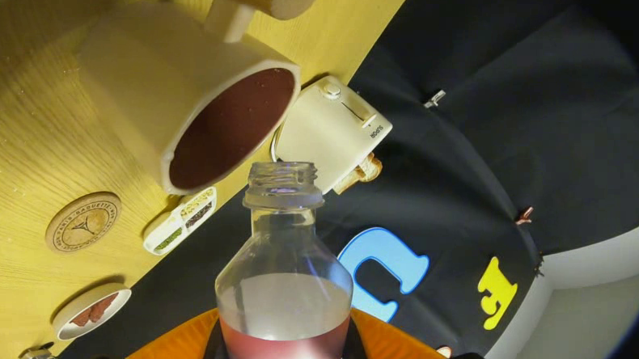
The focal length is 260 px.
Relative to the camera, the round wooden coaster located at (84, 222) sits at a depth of 16 centimetres.
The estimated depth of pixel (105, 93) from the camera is 8 centimetres.
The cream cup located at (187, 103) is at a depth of 7 centimetres.
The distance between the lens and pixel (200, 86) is 7 centimetres.
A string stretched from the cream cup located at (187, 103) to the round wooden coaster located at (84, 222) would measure 19 centimetres.
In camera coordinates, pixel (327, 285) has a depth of 10 centimetres.
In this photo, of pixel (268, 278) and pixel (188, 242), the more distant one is pixel (188, 242).
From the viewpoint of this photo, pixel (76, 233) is 15 centimetres away.
